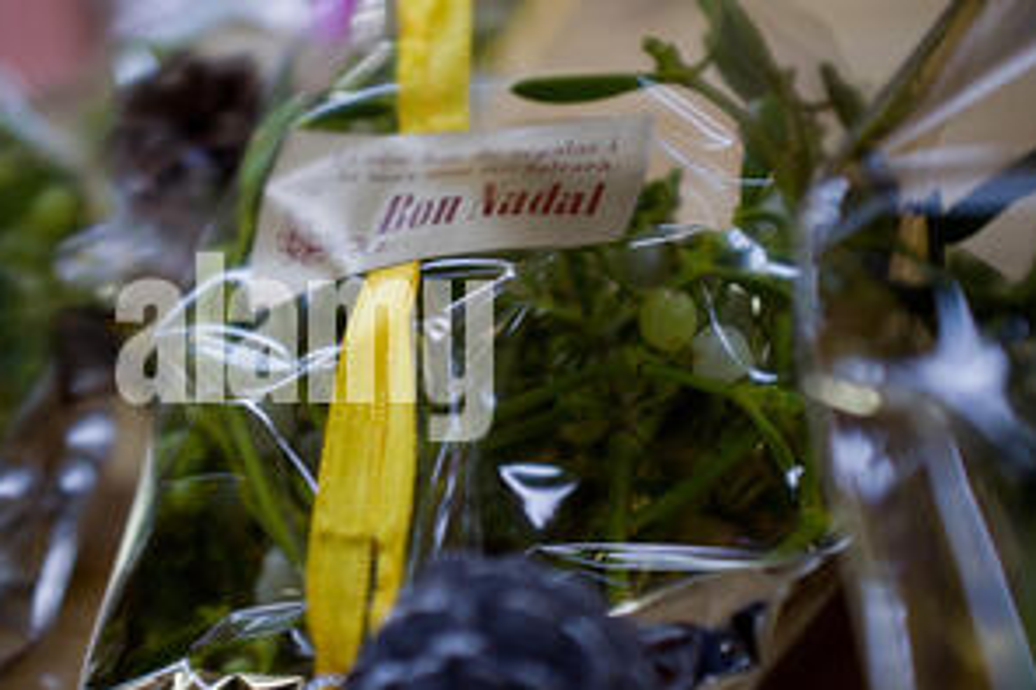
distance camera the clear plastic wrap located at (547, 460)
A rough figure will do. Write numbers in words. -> twenty-eight centimetres
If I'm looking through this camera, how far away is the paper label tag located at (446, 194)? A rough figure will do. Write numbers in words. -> twenty-nine centimetres
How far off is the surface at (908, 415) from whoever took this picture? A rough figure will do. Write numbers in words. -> twenty-six centimetres
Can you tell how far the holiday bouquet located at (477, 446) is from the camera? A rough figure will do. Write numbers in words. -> twenty-eight centimetres
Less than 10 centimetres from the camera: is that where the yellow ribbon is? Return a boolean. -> false
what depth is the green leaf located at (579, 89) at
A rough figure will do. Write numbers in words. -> thirty centimetres
